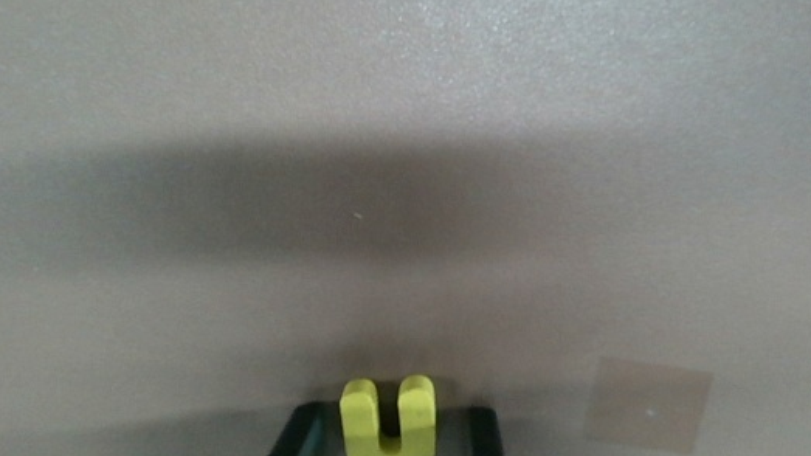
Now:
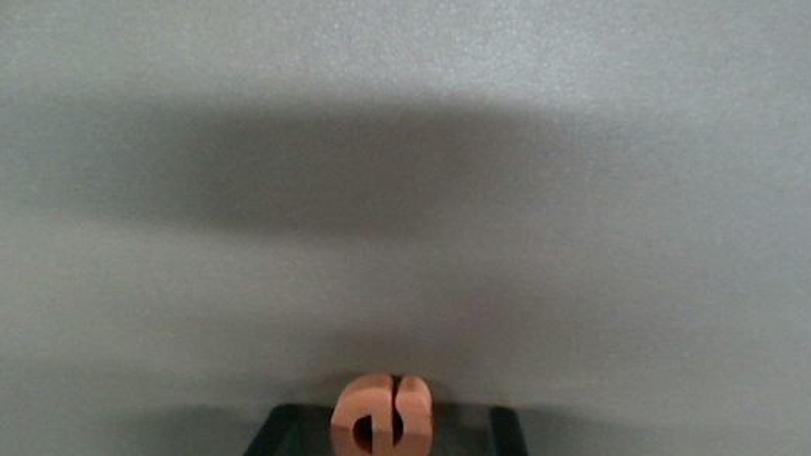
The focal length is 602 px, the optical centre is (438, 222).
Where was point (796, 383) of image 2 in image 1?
out of view
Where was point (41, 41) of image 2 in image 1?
out of view
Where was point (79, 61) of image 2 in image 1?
out of view
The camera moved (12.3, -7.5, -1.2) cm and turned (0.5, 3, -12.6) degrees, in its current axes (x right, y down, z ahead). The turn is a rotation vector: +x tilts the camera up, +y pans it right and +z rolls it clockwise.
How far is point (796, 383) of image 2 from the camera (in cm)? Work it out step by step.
Match in image 1: out of view, so can't triangulate
Depth ≈ 15.2 cm
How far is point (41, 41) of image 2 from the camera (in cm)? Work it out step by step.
Match in image 1: out of view, so can't triangulate
Depth ≈ 13.7 cm
